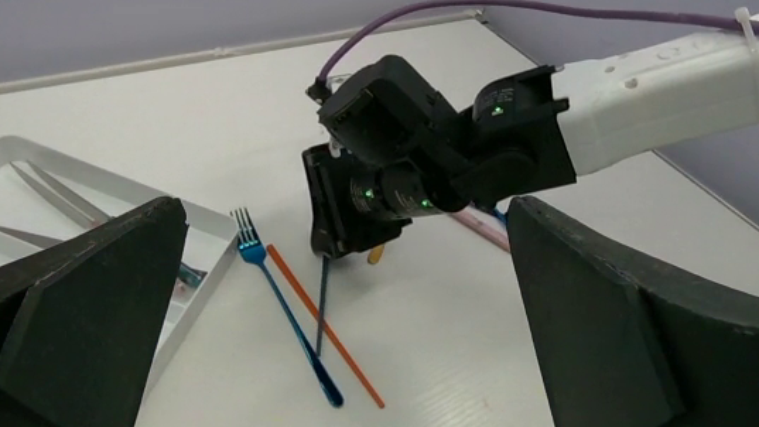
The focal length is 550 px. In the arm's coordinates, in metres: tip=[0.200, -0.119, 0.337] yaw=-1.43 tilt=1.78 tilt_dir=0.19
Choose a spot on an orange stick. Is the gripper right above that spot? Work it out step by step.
Orange stick: pixel (328, 330)
Spot straight below the gripper: below the picture
Gap right in the picture ≈ 0.037 m
Gap up in the picture ≈ 0.177 m
Picture right, in the arm's axes = (cos(yaw), sin(yaw)) = (cos(-1.43), sin(-1.43)) = (0.140, -0.990)
Picture up, in the arm's axes = (-sin(yaw), cos(yaw)) = (0.990, 0.140)
Move = gap right · picture right + gap up · picture up = 0.037 · (0.140, -0.990) + 0.177 · (0.990, 0.140) = (0.180, -0.012) m
New position = tip + move = (0.200, -0.119) + (0.180, -0.012) = (0.380, -0.131) m
Length of the move = √(0.180² + (-0.012)²) = 0.180 m
Lined up (within 0.02 m)? 0.180 ≥ 0.02, so no
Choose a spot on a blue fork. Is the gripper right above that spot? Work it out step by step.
Blue fork: pixel (281, 296)
Spot straight below the gripper: below the picture
Gap right in the picture ≈ -0.008 m
Gap up in the picture ≈ 0.206 m
Picture right, in the arm's axes = (cos(yaw), sin(yaw)) = (cos(-1.43), sin(-1.43)) = (0.140, -0.990)
Picture up, in the arm's axes = (-sin(yaw), cos(yaw)) = (0.990, 0.140)
Move = gap right · picture right + gap up · picture up = -0.008 · (0.140, -0.990) + 0.206 · (0.990, 0.140) = (0.203, 0.037) m
New position = tip + move = (0.200, -0.119) + (0.203, 0.037) = (0.403, -0.082) m
Length of the move = √(0.203² + 0.037²) = 0.206 m
Lined up (within 0.02 m)? 0.206 ≥ 0.02, so no
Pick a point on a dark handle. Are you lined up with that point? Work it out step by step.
Dark handle: pixel (324, 300)
Spot straight below the gripper: below the picture
Gap right in the picture ≈ 0.031 m
Gap up in the picture ≈ 0.207 m
Picture right, in the arm's axes = (cos(yaw), sin(yaw)) = (cos(-1.43), sin(-1.43)) = (0.140, -0.990)
Picture up, in the arm's axes = (-sin(yaw), cos(yaw)) = (0.990, 0.140)
Move = gap right · picture right + gap up · picture up = 0.031 · (0.140, -0.990) + 0.207 · (0.990, 0.140) = (0.209, -0.002) m
New position = tip + move = (0.200, -0.119) + (0.209, -0.002) = (0.409, -0.121) m
Length of the move = √(0.209² + (-0.002)²) = 0.209 m
Lined up (within 0.02 m)? 0.209 ≥ 0.02, so no
